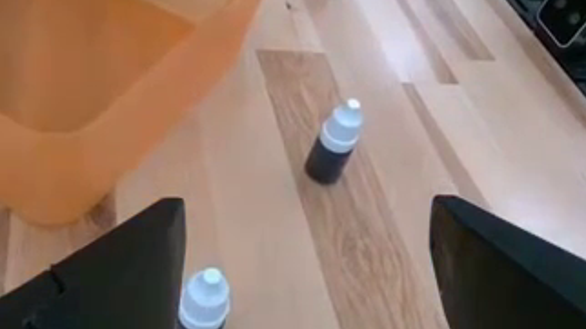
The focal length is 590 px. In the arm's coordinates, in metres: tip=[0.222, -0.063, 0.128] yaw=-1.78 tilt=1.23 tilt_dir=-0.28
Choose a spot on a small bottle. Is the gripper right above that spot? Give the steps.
Small bottle: pixel (330, 155)
Spot straight below the gripper: below the image
Gap right in the image: about 0.047 m
Gap up in the image: about 0.142 m
Image right, in the arm's axes = (cos(yaw), sin(yaw)) = (cos(-1.78), sin(-1.78)) = (-0.208, -0.978)
Image up, in the arm's axes = (-sin(yaw), cos(yaw)) = (0.978, -0.208)
Move = gap right * image right + gap up * image up = 0.047 * (-0.208, -0.978) + 0.142 * (0.978, -0.208) = (0.129, -0.076) m
Target = tip + move = (0.222, -0.063) + (0.129, -0.076) = (0.351, -0.139) m
Length of the move = sqrt(0.129^2 + (-0.076)^2) = 0.150 m
Lined up (within 0.02 m)? 0.150 >= 0.02, so no
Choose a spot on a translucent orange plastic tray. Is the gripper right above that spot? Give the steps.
Translucent orange plastic tray: pixel (30, 82)
Spot straight below the gripper: below the image
Gap right in the image: about -0.109 m
Gap up in the image: about 0.179 m
Image right, in the arm's axes = (cos(yaw), sin(yaw)) = (cos(-1.78), sin(-1.78)) = (-0.208, -0.978)
Image up, in the arm's axes = (-sin(yaw), cos(yaw)) = (0.978, -0.208)
Move = gap right * image right + gap up * image up = -0.109 * (-0.208, -0.978) + 0.179 * (0.978, -0.208) = (0.198, 0.069) m
Target = tip + move = (0.222, -0.063) + (0.198, 0.069) = (0.420, 0.006) m
Length of the move = sqrt(0.198^2 + 0.069^2) = 0.210 m
Lined up (within 0.02 m)? 0.210 >= 0.02, so no
